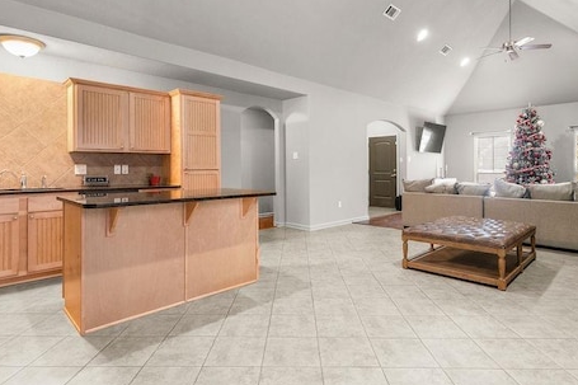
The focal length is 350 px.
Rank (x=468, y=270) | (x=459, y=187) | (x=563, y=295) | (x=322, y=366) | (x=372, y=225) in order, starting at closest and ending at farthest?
(x=322, y=366) → (x=563, y=295) → (x=468, y=270) → (x=459, y=187) → (x=372, y=225)

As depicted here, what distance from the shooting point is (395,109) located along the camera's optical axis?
831cm

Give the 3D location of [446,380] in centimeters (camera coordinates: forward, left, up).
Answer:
(194, -86, -102)

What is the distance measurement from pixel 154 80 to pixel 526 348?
5122mm

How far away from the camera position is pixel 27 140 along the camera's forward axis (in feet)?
13.3

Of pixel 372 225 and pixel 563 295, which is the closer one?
pixel 563 295

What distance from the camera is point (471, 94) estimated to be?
31.0ft

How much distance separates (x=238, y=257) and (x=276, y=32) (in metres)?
3.17

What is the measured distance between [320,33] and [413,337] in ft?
14.2

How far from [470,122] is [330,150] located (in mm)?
5856

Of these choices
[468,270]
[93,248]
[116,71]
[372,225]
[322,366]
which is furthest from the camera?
[372,225]

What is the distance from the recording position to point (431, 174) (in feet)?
33.2

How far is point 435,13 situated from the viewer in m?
5.77

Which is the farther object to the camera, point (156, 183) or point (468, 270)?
point (156, 183)

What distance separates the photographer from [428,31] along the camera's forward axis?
20.3 ft

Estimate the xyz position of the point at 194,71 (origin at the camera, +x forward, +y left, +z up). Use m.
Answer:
(4.72, 1.30, 1.68)

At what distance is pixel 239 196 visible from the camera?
3.07m

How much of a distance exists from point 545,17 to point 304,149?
5996mm

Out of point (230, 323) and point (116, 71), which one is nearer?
point (230, 323)

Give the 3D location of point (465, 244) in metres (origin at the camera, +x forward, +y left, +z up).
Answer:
(3.42, -1.73, -0.50)

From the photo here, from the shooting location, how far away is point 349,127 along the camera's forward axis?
7.06m

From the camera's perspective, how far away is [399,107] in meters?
8.44

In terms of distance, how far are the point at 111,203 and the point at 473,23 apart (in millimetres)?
7506
